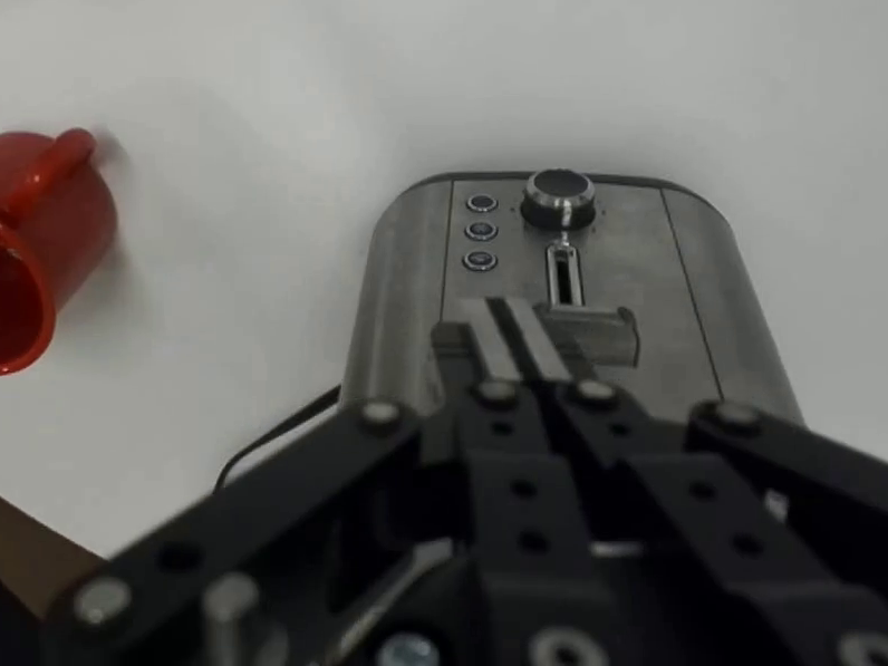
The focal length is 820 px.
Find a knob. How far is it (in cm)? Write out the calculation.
Pixel: (557, 210)
Edges: (523, 200), (592, 200)
Apparent span = 592 - 523 = 69 px
Real span ≈ 2.5 cm
Distance = focal length * real span / apparent span = 820 * 2.5 / 69 = 29.7 cm
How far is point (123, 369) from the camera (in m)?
0.461
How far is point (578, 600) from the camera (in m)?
0.078
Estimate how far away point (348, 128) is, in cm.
35.9
